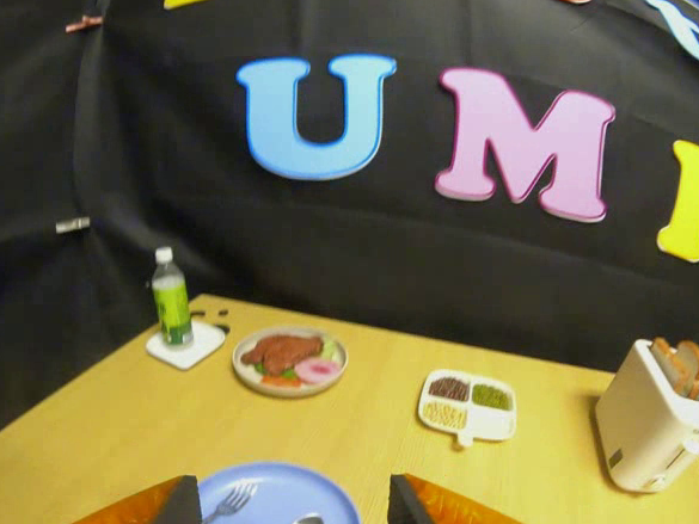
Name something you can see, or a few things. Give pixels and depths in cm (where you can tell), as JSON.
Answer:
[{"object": "toaster", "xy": [650, 420]}, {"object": "fork", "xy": [232, 503], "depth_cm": 35.3}]

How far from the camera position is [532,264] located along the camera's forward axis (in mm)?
727

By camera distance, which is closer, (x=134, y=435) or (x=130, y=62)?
(x=134, y=435)

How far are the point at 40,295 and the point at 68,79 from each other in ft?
2.24

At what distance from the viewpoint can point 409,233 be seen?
77.8 cm

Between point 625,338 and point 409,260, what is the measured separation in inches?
21.22

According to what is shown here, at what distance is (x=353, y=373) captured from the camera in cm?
67.3

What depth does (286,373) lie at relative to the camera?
63.9 cm

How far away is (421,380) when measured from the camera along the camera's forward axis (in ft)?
2.15

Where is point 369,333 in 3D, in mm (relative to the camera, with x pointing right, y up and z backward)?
(45, -173, -819)

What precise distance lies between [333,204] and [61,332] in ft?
2.74

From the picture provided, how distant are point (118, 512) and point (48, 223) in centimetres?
101.4

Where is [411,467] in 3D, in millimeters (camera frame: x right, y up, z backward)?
(92, -305, -448)

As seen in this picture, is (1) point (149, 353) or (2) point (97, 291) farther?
(2) point (97, 291)

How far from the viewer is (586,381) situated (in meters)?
0.65

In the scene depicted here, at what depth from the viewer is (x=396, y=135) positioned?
2.345 ft

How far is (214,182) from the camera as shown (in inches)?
33.39

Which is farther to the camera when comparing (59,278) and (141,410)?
(59,278)
